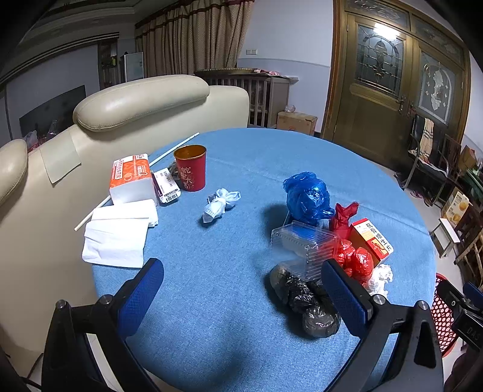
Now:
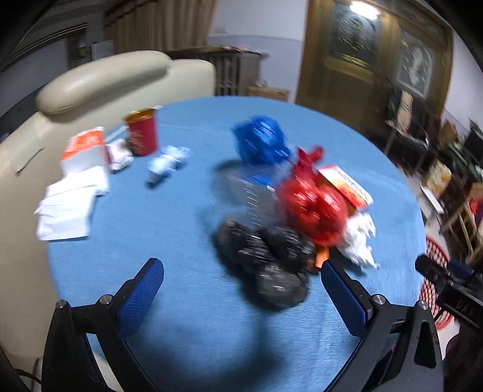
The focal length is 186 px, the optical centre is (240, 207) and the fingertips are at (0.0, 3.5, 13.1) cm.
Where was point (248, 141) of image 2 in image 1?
[300, 201]
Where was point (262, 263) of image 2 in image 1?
[309, 305]
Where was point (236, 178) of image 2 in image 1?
[287, 231]
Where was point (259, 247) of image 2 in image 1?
[307, 294]
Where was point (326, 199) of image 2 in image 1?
[359, 259]
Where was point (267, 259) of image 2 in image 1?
[312, 302]
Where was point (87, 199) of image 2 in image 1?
[141, 232]
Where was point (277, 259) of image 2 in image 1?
[319, 303]
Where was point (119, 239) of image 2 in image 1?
[174, 274]
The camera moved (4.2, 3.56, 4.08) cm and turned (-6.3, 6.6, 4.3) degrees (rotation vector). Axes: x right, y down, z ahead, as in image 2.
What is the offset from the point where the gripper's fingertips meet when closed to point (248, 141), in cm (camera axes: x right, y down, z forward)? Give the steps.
Same point in image 1: (300, 201)
Lens distortion: too large to triangulate
Estimated depth ≈ 19.5 cm
Right of the camera ≈ 0.8 cm
Down from the camera ≈ -7.2 cm
Offset = (right, down, depth) - fingertips = (0.8, -7.2, 19.5) - (0.0, 3.5, 13.1) = (0.8, -10.7, 6.4) cm
Between the fingers? no
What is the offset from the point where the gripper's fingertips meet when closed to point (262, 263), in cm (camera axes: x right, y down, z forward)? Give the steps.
Same point in image 1: (309, 305)
Lens distortion: too large to triangulate
Estimated depth ≈ 14.6 cm
Right of the camera ≈ 1.8 cm
Down from the camera ≈ 4.6 cm
Offset = (right, down, depth) - fingertips = (1.8, 4.6, 14.6) - (0.0, 3.5, 13.1) = (1.8, 1.1, 1.5) cm
Between the fingers? maybe
